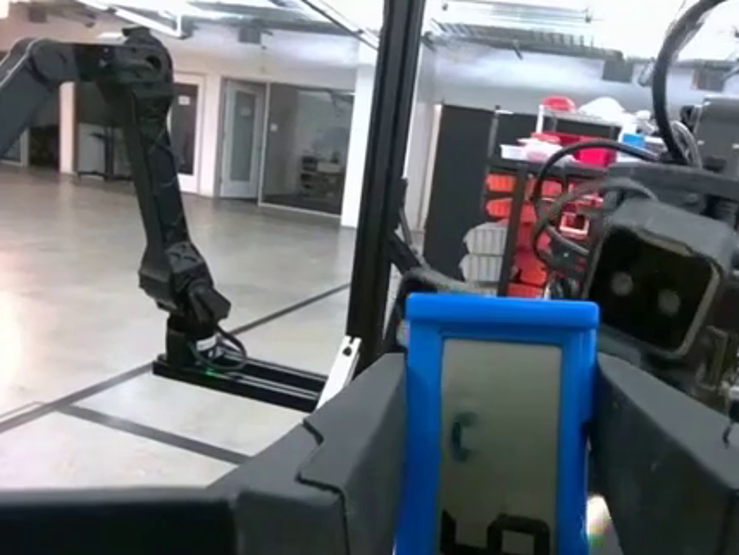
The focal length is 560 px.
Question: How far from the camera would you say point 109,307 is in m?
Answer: roughly 3.52 metres

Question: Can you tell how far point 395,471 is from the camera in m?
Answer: roughly 0.09 metres

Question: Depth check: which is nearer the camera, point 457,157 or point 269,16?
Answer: point 457,157

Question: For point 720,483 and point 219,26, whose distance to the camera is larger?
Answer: point 219,26

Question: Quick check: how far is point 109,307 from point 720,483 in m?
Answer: roughly 3.80 metres

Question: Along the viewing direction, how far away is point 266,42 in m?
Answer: roughly 5.49 metres

